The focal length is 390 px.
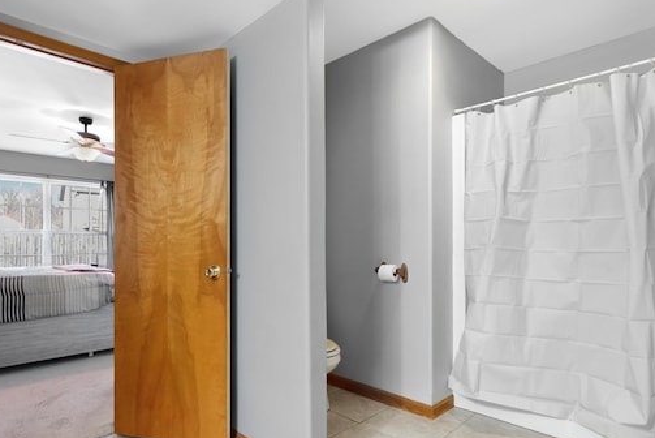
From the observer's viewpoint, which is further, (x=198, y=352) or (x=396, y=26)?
(x=396, y=26)

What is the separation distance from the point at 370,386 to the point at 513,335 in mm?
988

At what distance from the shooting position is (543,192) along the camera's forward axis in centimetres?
217

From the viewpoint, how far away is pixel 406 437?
2055 millimetres

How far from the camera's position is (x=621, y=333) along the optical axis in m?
1.87

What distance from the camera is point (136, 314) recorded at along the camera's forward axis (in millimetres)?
2079

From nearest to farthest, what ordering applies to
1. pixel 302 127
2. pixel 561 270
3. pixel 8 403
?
pixel 302 127 → pixel 561 270 → pixel 8 403

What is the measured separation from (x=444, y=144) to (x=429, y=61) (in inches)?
19.4

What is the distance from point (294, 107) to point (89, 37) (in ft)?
4.23

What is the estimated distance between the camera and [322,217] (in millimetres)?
1740

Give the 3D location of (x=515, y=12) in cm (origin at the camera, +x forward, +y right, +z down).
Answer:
(239, 110, -121)

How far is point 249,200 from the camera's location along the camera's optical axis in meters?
2.00

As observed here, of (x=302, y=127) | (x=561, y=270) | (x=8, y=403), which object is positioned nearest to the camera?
(x=302, y=127)

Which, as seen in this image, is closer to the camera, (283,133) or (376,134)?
(283,133)

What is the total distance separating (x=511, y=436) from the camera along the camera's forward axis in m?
2.08

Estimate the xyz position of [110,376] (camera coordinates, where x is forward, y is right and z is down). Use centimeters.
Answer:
(305, -178, 128)

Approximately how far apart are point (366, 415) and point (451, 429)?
19.4 inches

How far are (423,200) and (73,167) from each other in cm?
623

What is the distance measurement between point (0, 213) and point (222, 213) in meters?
5.89

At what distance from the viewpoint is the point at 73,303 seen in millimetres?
3490

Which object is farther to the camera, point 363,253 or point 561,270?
point 363,253

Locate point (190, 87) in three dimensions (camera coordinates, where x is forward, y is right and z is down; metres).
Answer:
(2.03, -0.71, -0.67)

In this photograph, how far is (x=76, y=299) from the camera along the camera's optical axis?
11.5 feet
